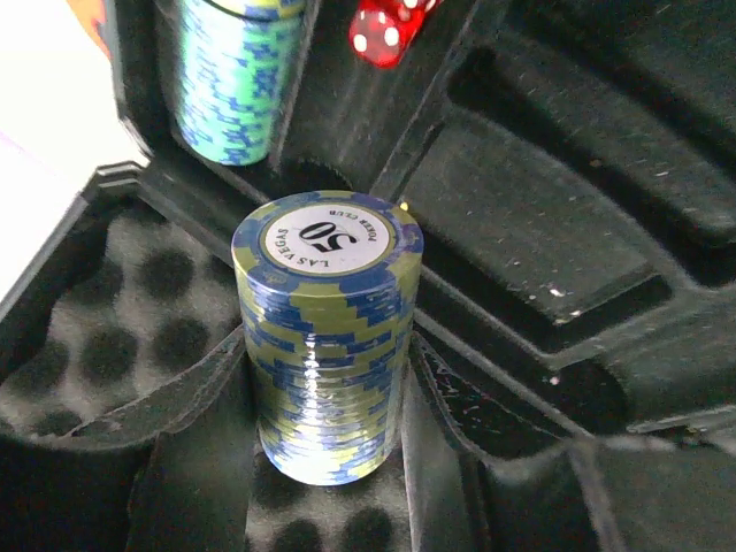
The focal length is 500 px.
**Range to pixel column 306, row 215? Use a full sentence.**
The camera is separated from pixel column 306, row 215 by 0.109 m.

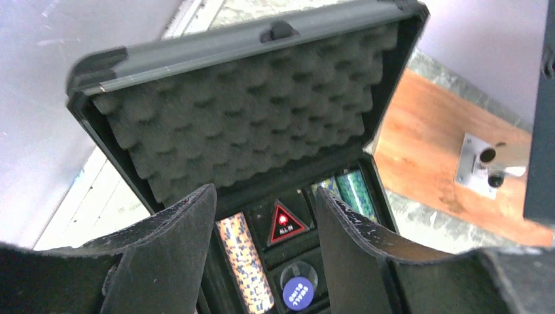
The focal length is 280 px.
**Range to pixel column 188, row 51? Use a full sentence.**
The camera is separated from pixel column 188, row 51 by 0.212 m.

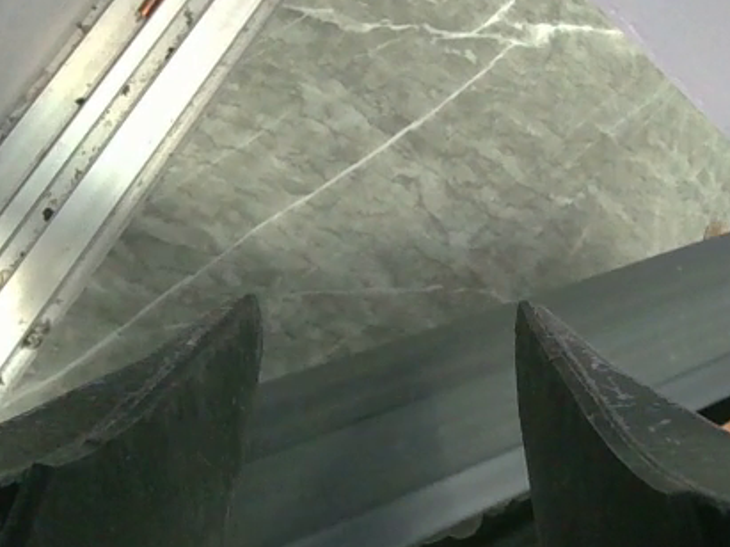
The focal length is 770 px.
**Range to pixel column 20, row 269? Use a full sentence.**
The camera is separated from pixel column 20, row 269 by 0.365 m.

